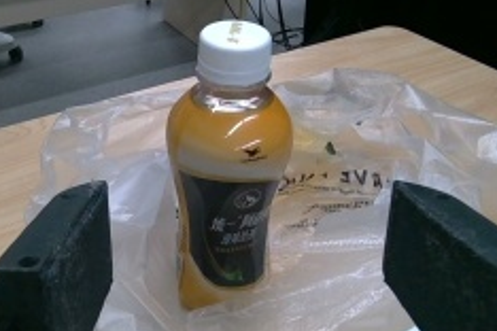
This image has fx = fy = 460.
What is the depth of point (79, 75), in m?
1.721
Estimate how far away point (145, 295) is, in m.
0.201
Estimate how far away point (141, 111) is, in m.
0.306
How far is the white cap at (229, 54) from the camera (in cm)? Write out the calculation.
Real size: about 2.9 cm
Endpoints: (198, 54), (270, 54)
Size in pixels = 270 - 198 = 72 px
Depth = focal length * real size / size in pixels = 460 * 2.9 / 72 = 18.5 cm
